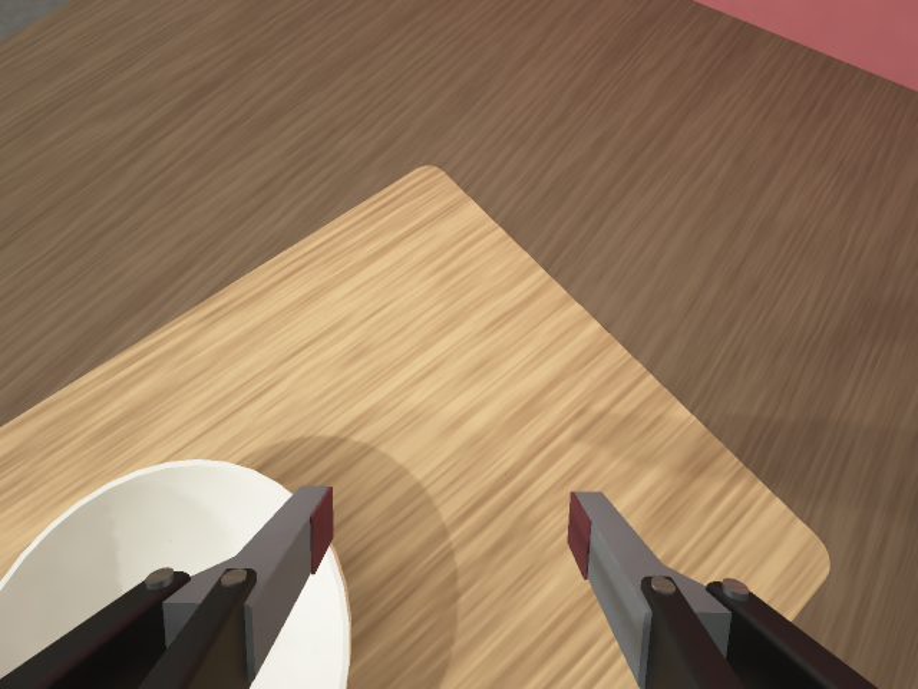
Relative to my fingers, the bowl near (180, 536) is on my left.
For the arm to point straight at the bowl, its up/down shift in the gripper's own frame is 8 cm down.
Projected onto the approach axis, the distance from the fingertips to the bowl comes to 10 cm.
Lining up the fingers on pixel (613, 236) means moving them 13 cm right and 12 cm up.
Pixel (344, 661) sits 11 cm from the gripper's fingertips.
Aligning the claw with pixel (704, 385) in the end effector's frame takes 18 cm right and 1 cm up.
